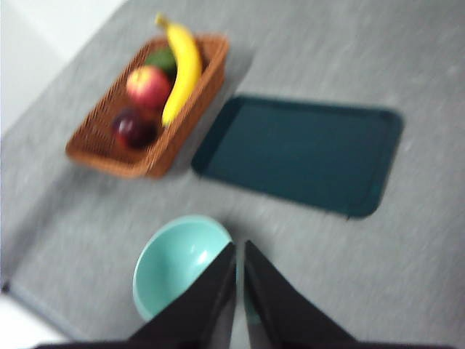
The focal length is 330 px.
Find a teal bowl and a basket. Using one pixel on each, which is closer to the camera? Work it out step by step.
Teal bowl: pixel (182, 250), depth ≈ 40.8 cm
Basket: pixel (92, 147), depth ≈ 55.9 cm
Depths: 40.8 < 55.9
Answer: teal bowl
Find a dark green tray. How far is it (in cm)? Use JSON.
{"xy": [318, 155], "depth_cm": 42.8}
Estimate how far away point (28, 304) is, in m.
0.48
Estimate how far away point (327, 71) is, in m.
0.51
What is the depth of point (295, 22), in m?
0.60
